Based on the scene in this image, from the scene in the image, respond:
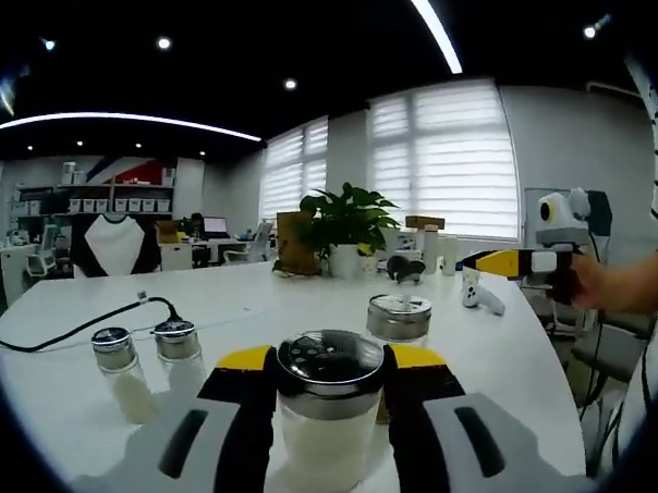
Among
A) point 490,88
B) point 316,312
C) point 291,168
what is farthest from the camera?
point 291,168

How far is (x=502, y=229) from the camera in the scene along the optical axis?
1707 mm

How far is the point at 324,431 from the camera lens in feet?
0.279

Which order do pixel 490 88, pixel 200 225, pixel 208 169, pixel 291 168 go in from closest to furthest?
pixel 490 88
pixel 200 225
pixel 291 168
pixel 208 169

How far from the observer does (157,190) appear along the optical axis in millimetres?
3624

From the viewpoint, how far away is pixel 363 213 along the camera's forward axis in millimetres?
797

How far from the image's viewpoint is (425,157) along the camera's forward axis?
85.31 inches

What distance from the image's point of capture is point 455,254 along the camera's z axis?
35.98 inches

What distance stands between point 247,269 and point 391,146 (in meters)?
2.204

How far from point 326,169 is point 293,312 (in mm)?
2841

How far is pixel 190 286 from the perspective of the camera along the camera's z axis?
2.003ft

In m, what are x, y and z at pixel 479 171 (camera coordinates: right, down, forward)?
(1.478, -0.739, 1.803)

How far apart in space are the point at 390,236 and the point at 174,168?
477.6 centimetres

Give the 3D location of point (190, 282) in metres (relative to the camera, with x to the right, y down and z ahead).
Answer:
(-0.465, 0.120, 0.659)

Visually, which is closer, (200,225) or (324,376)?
(324,376)

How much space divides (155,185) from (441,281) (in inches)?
196.37

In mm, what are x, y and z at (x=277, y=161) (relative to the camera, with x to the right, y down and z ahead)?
(-938, -1534, 3868)

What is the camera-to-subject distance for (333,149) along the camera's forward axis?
2928mm

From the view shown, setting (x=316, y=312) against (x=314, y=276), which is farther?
(x=314, y=276)

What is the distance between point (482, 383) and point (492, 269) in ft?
0.496

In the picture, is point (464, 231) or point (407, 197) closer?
point (464, 231)

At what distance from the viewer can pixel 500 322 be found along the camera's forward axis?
14.45 inches

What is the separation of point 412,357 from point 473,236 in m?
2.237
